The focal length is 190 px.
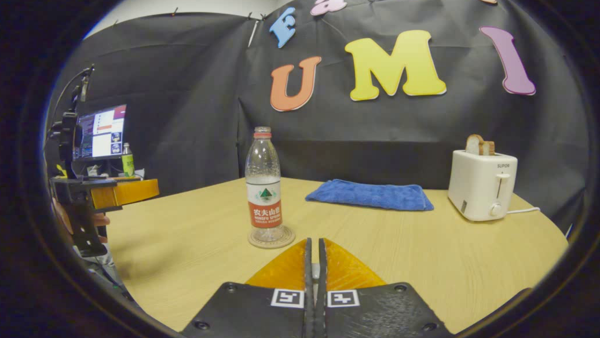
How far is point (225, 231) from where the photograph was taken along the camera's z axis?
356 mm

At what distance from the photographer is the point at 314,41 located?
0.71 m

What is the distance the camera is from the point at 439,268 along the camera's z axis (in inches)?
6.82

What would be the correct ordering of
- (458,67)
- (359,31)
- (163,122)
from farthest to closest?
(163,122)
(359,31)
(458,67)

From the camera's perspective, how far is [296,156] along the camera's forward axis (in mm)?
834

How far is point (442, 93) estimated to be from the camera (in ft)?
1.32

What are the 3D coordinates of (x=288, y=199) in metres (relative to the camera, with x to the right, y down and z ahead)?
(-0.036, 0.108, 0.572)

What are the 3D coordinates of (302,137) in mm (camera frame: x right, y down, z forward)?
(10, -156, 799)

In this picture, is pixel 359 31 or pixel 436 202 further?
pixel 359 31

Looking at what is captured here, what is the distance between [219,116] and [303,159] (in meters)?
0.66

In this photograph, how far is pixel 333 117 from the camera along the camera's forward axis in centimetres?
69.7

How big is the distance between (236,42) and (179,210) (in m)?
1.32

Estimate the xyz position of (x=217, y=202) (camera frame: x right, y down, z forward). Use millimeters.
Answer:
(-264, 123, 537)

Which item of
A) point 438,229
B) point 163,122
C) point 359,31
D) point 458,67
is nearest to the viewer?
point 438,229

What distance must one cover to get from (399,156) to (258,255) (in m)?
0.54

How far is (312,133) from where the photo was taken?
2.510 feet

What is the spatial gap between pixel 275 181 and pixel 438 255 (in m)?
0.31

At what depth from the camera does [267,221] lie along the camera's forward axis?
307 mm

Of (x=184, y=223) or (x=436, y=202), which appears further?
(x=436, y=202)

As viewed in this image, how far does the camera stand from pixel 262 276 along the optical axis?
8.8 cm

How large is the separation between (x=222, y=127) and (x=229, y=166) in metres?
0.28

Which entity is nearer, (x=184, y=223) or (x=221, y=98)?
(x=184, y=223)

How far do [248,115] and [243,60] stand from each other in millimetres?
532
